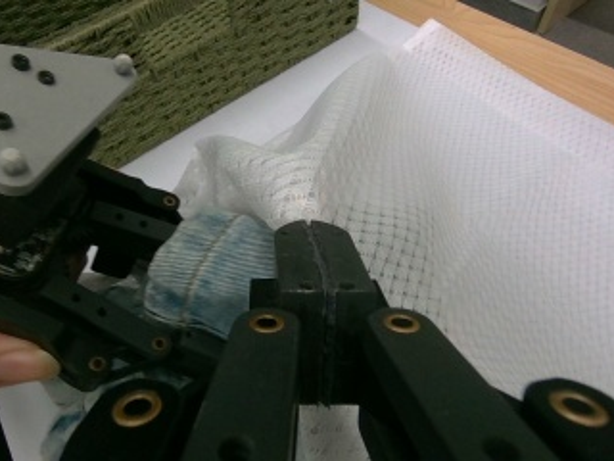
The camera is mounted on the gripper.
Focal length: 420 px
How far into the scene is the spot at (505,438), counting from the camera in centimeters?
=> Around 4.8 cm.
Is the spot at (472,300) nearer the camera than the spot at (20,29), or is it the reverse?
=> The spot at (472,300).
Need to know the nearer one: the spot at (135,20) or the spot at (94,356).
=> The spot at (94,356).
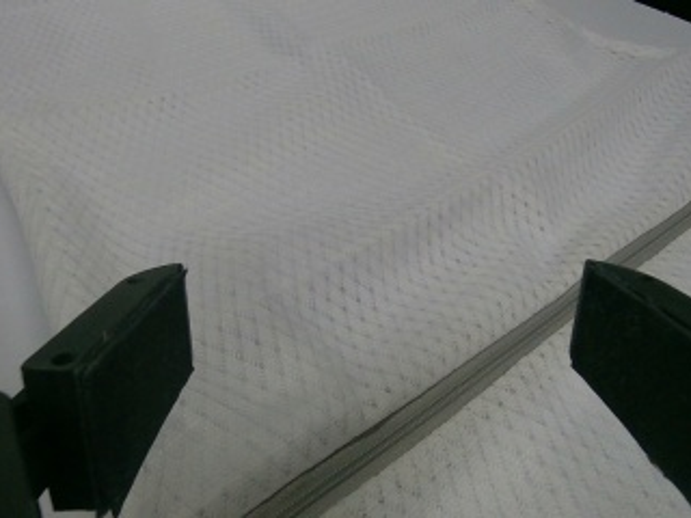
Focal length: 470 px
How far into the scene is the spot at (640,303), counting from the camera in centimeters?
=> Around 7.8 cm.
Is the zipper near (478,374) nearer the camera than the spot at (26,33), or is it the reverse?
=> The zipper near (478,374).
Need to know the nearer one: the spot at (599,480) or the spot at (428,290).
=> The spot at (599,480).
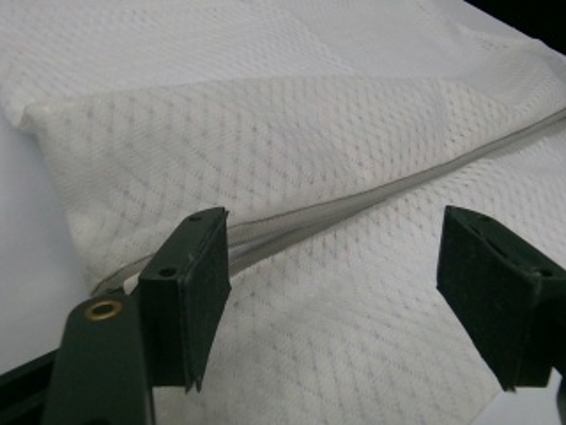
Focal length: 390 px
How far into the scene is the spot at (338,298), counting from the camera in centimeters?
=> Around 14.0 cm.
Is the spot at (434,151) nearer the camera than the spot at (61,165), or is it the reverse?
=> The spot at (61,165).
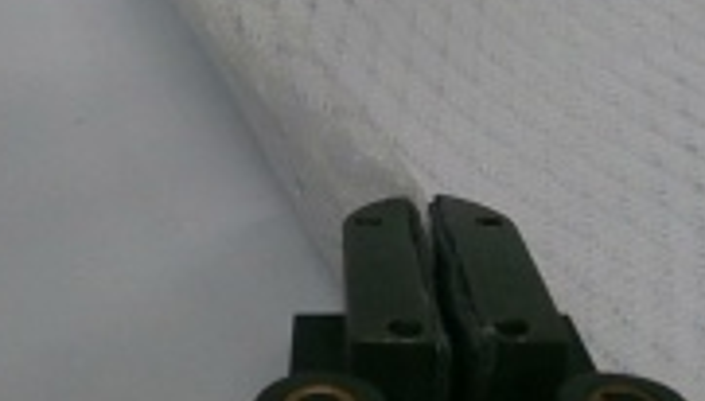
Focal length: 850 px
How far into the scene is the spot at (652,114), counting from the camera in centimeters?
=> Around 13.0 cm.
